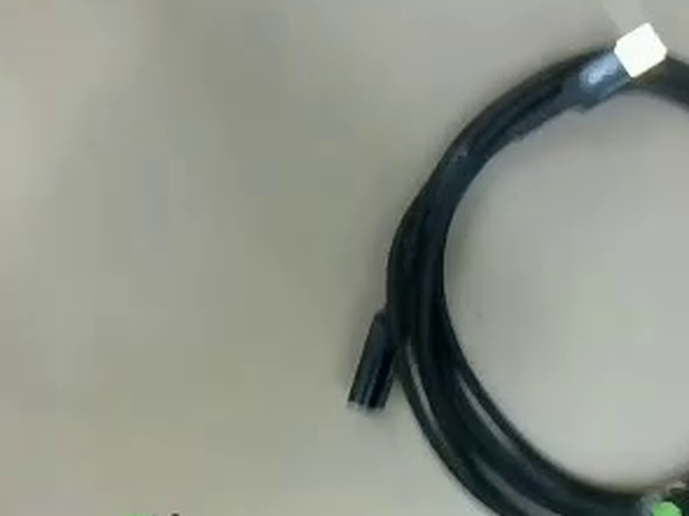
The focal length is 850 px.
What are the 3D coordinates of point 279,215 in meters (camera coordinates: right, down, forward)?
(-0.023, -0.015, 0.290)

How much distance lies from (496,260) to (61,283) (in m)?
0.154

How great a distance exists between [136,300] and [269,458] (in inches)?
2.87

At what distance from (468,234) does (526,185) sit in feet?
0.087

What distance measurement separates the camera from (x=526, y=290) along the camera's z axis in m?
0.286

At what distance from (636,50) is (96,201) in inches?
7.59

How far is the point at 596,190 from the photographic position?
0.937 feet

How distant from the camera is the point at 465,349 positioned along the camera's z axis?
287 millimetres

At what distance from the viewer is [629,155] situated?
0.285m

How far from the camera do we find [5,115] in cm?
29.5

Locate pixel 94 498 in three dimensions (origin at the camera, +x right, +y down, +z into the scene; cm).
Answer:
(-9.3, 8.7, 29.3)

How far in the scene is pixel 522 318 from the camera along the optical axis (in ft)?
0.940

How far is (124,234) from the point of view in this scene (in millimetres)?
293

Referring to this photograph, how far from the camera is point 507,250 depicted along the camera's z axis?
0.287 metres

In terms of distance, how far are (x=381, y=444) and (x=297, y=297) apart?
0.059 meters

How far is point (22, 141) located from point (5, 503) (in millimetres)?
136

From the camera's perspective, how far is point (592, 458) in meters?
0.285

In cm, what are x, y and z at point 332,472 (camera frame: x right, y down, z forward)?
(-0.5, 7.5, 28.9)
